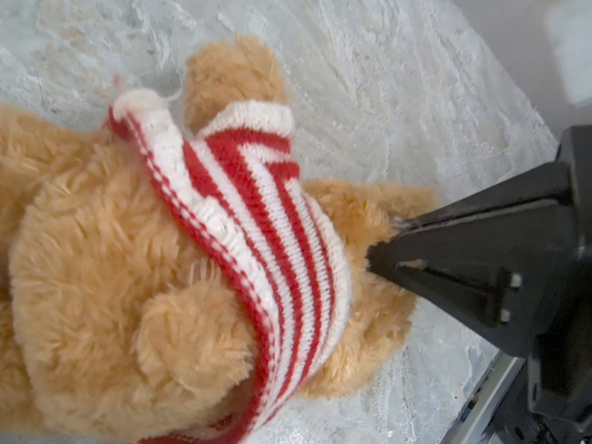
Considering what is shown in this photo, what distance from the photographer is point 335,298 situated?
0.483ft

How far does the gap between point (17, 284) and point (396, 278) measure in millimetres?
158

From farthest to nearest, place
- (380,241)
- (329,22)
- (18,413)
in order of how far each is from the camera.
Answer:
(329,22) > (380,241) > (18,413)

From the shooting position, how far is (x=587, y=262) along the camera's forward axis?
0.418 feet

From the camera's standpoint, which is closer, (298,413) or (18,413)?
(18,413)

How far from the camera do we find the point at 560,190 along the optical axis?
0.146 meters

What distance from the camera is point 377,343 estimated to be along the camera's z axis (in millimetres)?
187

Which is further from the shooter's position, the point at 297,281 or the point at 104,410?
the point at 297,281

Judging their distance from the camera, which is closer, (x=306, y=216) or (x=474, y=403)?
(x=306, y=216)

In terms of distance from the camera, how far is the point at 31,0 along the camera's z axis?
0.259 metres

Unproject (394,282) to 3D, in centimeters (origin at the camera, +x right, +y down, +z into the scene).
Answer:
(4.8, 3.0, 18.6)

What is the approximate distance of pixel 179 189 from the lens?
10.1 cm

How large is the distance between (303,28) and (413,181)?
0.574ft

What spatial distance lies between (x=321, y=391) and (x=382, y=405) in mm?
102

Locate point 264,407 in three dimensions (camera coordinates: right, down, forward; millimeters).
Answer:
(-10, 57, 109)

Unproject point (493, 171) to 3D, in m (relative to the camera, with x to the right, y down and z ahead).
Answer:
(0.212, -0.046, 0.436)

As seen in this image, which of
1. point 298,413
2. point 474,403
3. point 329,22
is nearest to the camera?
point 298,413

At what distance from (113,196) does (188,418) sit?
0.066 metres

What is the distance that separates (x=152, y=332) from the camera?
90 mm

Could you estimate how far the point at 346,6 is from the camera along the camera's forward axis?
427 mm

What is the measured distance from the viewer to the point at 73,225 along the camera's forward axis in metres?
0.095

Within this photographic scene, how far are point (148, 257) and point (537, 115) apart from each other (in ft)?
1.851

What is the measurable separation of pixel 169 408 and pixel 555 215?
0.140 metres
